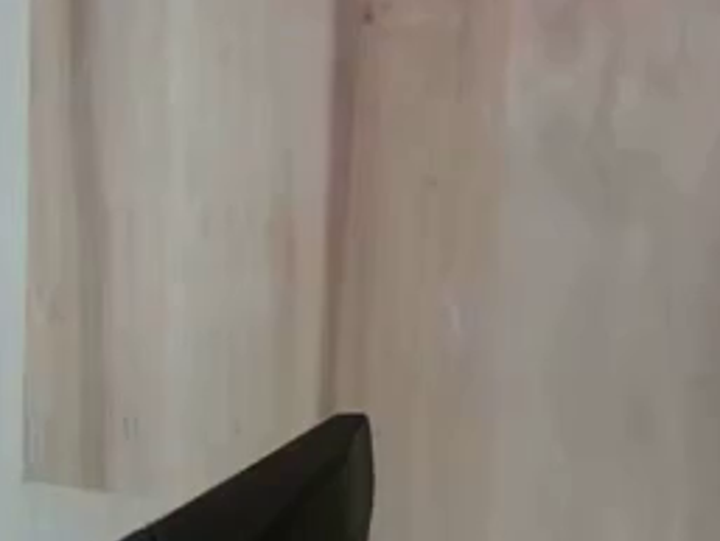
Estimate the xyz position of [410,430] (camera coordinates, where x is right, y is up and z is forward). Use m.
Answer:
(0.013, -0.039, 0.222)

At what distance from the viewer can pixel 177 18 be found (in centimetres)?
25.0

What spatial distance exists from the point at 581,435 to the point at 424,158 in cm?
7.5

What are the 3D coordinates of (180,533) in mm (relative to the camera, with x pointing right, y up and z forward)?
(-14, -21, 77)

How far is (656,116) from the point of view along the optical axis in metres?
0.195

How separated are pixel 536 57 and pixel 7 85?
0.153m

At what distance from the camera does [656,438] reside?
19.5 centimetres

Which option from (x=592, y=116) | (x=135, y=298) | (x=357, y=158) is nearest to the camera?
(x=592, y=116)

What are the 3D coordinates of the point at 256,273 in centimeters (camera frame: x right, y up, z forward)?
(-2.5, -0.1, 24.0)

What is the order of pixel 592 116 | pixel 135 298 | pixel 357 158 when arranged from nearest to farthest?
pixel 592 116 → pixel 357 158 → pixel 135 298

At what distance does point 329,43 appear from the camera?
231mm

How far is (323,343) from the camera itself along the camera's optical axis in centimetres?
23.2

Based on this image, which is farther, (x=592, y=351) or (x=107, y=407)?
(x=107, y=407)

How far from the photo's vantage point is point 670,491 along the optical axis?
194mm

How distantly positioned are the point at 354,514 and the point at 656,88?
13.4 cm

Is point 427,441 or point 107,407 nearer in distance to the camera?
point 427,441

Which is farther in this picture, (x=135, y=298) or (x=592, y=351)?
(x=135, y=298)

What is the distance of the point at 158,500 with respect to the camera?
0.255 metres

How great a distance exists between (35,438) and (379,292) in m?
0.114

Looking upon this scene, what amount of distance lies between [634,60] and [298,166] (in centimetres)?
8.7

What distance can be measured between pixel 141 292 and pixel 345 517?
0.170m

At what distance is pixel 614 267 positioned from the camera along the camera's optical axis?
0.199 m

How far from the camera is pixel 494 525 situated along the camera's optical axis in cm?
21.3
